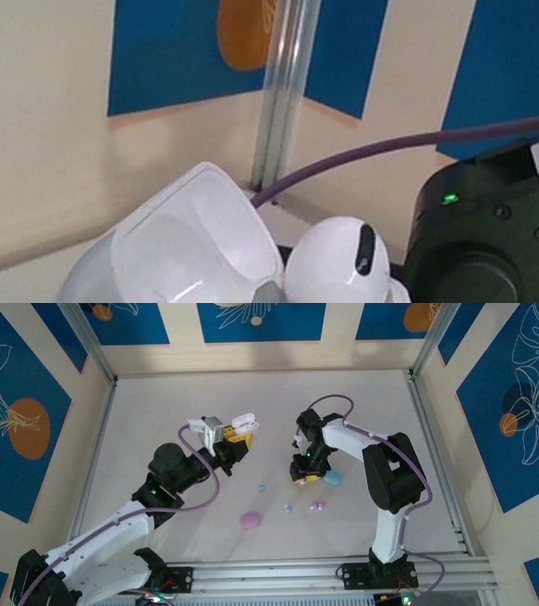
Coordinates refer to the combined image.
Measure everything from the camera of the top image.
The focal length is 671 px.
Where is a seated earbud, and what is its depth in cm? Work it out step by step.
Location: (336, 275)
Endpoints: (286, 278), (390, 278)
Span in the image = 390 - 286 = 104 px
Actual span ~ 1.3 cm
Depth = focal length * actual span / span in the image = 671 * 1.3 / 104 = 8.4 cm
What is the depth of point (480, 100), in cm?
76.9
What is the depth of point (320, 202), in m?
0.938
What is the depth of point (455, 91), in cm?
78.6
